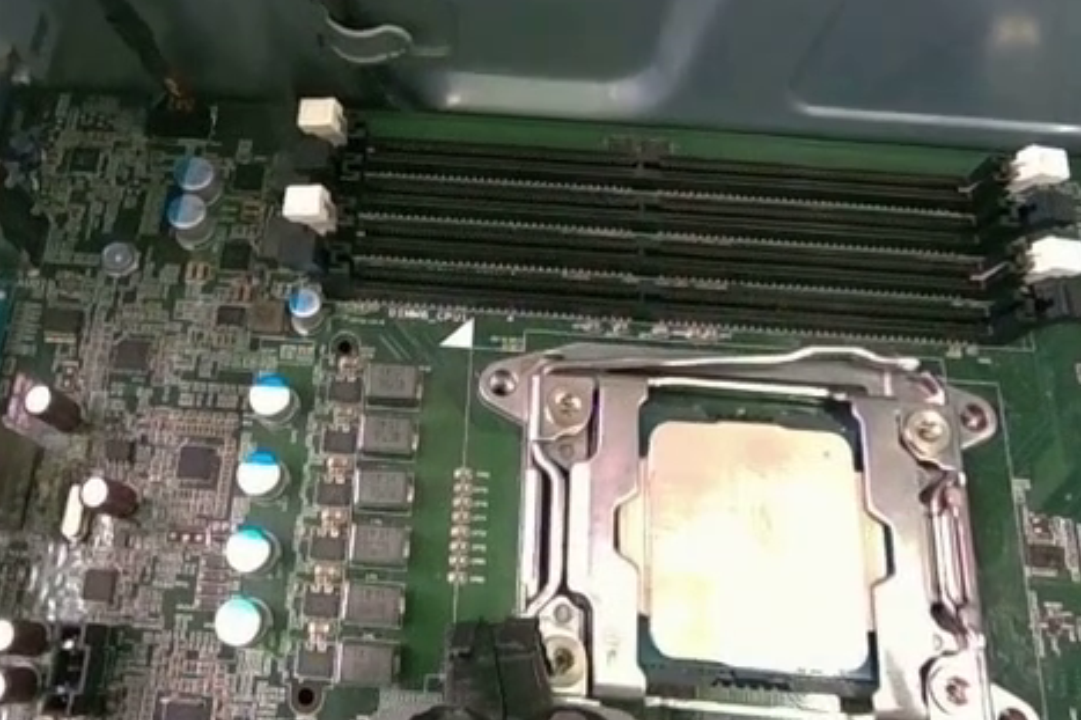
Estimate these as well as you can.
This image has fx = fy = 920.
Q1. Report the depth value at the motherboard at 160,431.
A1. 18.1 centimetres, roughly.

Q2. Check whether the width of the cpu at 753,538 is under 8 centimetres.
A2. yes

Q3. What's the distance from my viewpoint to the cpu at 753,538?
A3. About 16.6 centimetres.

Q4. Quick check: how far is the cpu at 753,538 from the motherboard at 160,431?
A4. My estimate is 11.4 centimetres.

